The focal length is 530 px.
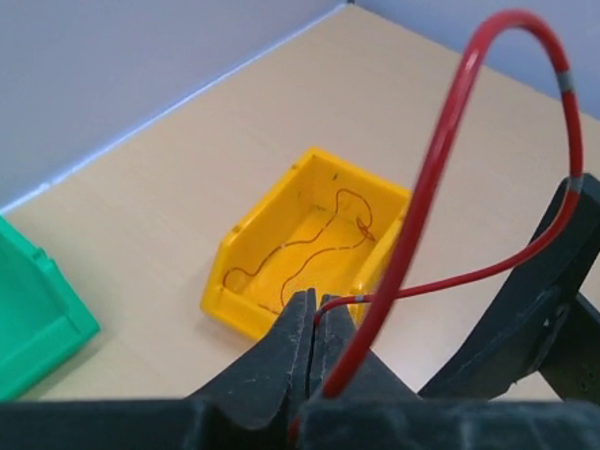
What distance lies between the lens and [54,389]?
0.434 m

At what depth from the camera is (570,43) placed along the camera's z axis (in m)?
0.667

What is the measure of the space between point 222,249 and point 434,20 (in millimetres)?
539

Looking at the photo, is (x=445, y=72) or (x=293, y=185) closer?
(x=293, y=185)

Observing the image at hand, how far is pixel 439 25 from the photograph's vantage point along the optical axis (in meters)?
0.779

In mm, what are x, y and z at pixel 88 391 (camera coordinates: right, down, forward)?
(-170, 134, 433)

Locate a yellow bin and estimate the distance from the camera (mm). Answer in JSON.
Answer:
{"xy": [235, 272], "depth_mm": 468}

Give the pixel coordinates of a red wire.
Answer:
(520, 35)

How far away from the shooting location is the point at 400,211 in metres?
0.459

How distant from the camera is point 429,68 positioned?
73.0 cm

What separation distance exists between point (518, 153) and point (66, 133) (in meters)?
0.509

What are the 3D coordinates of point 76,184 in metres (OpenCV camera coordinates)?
(-0.236, -0.042, 0.579)

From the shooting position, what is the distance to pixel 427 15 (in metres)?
0.784

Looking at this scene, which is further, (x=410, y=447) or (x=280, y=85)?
(x=280, y=85)

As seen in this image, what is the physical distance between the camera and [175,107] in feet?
2.175

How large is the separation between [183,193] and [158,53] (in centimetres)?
16.7

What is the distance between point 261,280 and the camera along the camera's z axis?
500 millimetres

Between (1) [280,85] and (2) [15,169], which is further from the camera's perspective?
(1) [280,85]

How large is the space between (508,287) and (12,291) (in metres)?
0.450
